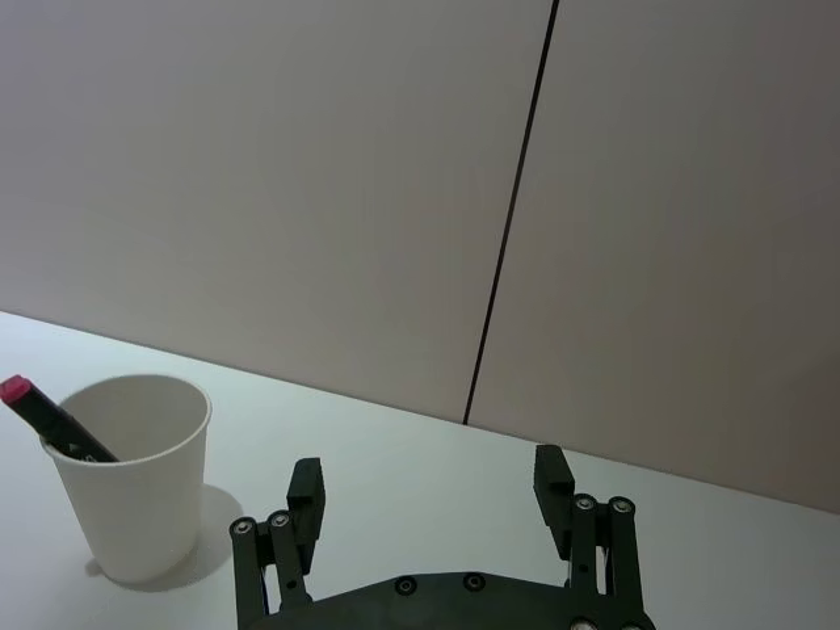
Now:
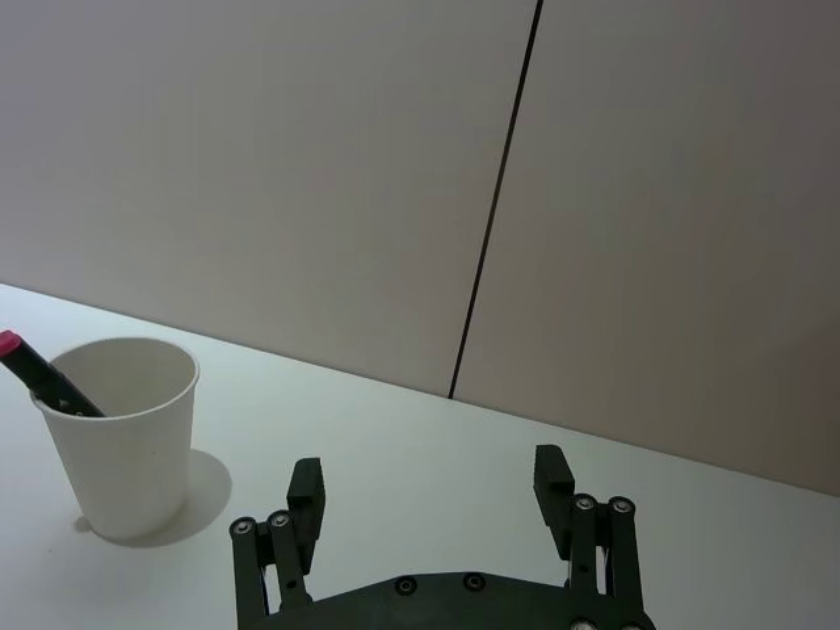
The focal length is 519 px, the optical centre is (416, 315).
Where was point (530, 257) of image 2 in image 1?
[544, 281]
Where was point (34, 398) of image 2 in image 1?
[44, 443]
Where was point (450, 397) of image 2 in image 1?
[465, 422]
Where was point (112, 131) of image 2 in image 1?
[120, 163]
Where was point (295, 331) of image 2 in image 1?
[307, 358]
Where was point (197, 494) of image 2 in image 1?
[210, 532]
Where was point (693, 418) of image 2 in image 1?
[716, 441]
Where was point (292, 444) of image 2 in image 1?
hidden
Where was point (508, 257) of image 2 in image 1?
[521, 281]
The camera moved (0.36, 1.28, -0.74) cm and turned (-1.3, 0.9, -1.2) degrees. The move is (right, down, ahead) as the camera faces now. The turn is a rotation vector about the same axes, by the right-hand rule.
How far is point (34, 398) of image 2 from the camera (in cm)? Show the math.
Match in image 1: (44, 443)
Lens distortion: small
Corrected for the turn = (44, 443) rotated by (1.3, -0.9, 1.2) degrees = (31, 424)
Shift in y = 424 - 398 = 26 px
Pixels from centre = 424 - 315 = 109 px
Depth = (focal length × move down - pixels from centre × move ahead) / shift = (519 × 1.28 - 109 × (-0.74)) / 26 = (664.32 - (-80.66)) / 26 = 744.98 / 26 = 28.7 cm
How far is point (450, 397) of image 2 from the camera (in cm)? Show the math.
Match in image 1: (465, 422)
Lens distortion: small
Corrected for the turn = (465, 422) rotated by (1.3, -0.9, 1.2) degrees = (454, 411)
Shift in y = 411 - 397 = 14 px
Pixels from centre = 411 - 315 = 96 px
Depth = (focal length × move down - pixels from centre × move ahead) / shift = (519 × 1.28 - 96 × (-0.74)) / 14 = (664.32 - (-71.04)) / 14 = 735.36 / 14 = 52.5 cm
